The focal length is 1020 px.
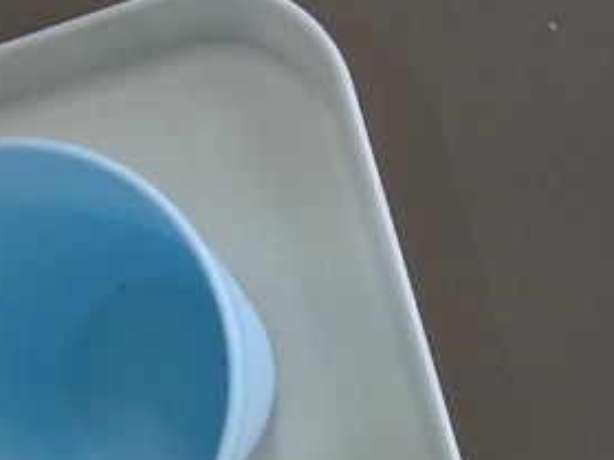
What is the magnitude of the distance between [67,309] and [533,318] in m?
0.108

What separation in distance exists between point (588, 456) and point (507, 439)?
0.73 inches

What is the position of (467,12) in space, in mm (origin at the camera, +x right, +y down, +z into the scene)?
(38, -50, 245)

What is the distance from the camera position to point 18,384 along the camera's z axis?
0.227 m

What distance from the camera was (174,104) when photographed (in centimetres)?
25.1

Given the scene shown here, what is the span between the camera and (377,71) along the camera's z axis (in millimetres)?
246

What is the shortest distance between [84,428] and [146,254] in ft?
0.148

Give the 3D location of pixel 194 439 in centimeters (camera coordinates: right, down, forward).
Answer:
(-2.6, 4.9, 23.6)

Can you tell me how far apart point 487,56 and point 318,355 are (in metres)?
0.080

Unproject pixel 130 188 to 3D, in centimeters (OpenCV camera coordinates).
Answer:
(-3.0, -0.7, 17.7)

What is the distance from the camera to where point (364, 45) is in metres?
0.248

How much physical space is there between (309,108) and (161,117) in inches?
1.42

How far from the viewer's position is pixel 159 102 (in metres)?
0.251

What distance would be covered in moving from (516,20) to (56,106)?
11.2cm

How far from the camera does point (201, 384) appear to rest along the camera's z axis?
0.779 feet

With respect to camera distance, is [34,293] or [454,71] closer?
[34,293]

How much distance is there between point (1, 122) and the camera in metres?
0.257

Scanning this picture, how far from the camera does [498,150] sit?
24.0 cm

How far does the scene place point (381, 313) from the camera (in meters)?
0.236
